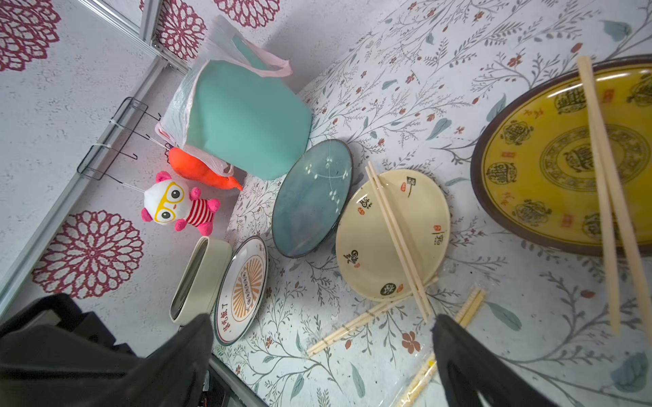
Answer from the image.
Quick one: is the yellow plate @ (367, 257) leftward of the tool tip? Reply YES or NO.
NO.

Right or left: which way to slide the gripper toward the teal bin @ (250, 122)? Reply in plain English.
From the hand's current position, the teal bin @ (250, 122) is to the left.

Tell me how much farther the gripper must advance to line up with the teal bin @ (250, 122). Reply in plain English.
The approach depth from the fingertips to the teal bin @ (250, 122) is about 40.2 centimetres.

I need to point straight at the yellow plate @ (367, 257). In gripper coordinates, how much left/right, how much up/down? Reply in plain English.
Aligning the claw with the yellow plate @ (367, 257) in the gripper's own frame takes 5.5 centimetres to the right and 10.5 centimetres down.

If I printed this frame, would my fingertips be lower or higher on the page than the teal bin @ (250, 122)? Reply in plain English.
In the frame, the fingertips appear lower than the teal bin @ (250, 122).

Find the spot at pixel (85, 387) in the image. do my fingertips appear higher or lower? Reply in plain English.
The fingertips are higher in the image.

